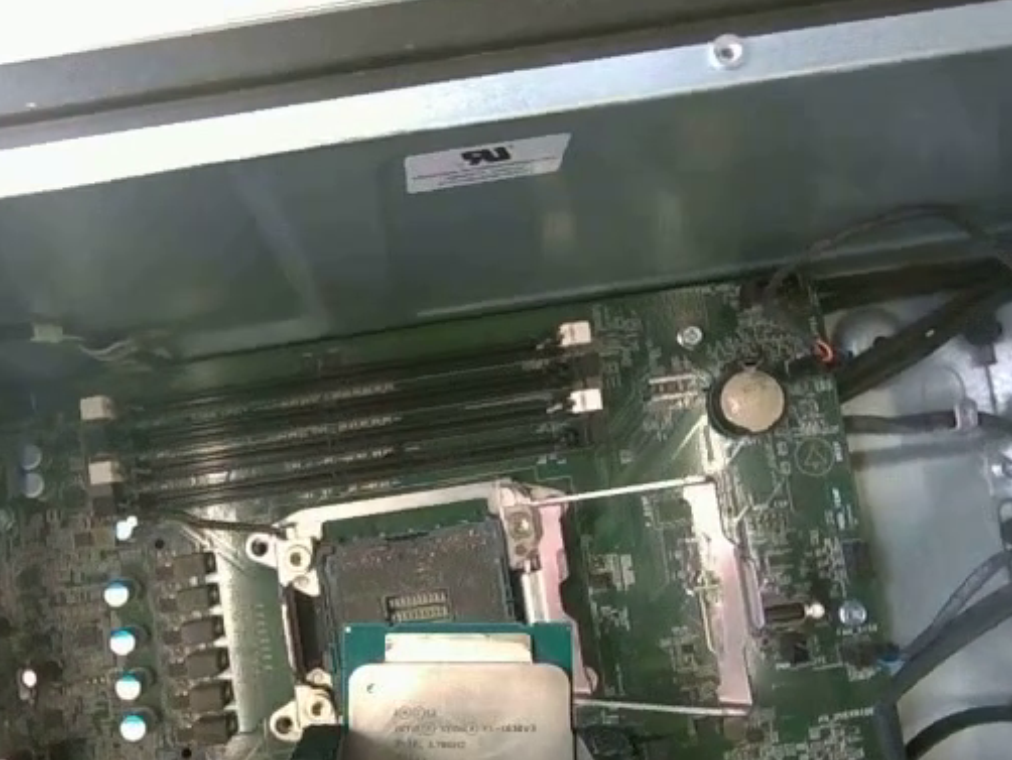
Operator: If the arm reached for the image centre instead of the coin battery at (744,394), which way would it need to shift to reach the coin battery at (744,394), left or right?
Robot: right
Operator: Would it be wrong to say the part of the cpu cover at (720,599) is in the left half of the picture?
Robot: yes
